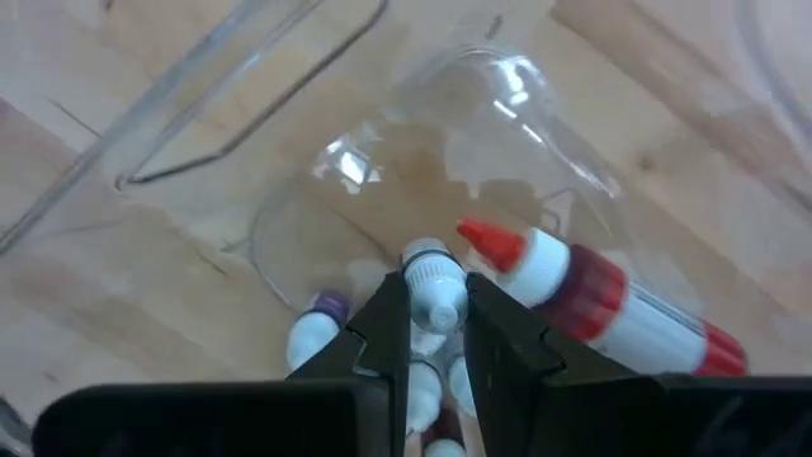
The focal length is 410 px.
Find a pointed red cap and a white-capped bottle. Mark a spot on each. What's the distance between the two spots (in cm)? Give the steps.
Pointed red cap: pixel (497, 243), depth ≈ 15.5 cm
White-capped bottle: pixel (317, 328), depth ≈ 15.0 cm
Difference in the image plane ≈ 7.3 cm
Depth difference = 15.5 - 15.0 = 0.5 cm
Straight-line distance = sqrt(difference in the image plane^2 + depth difference^2) = sqrt(7.3^2 + 0.5^2) = 7.3 cm
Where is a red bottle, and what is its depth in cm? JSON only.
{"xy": [556, 278], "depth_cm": 14.8}
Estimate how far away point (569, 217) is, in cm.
17.9
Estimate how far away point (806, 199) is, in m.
0.177
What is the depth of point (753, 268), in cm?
18.2
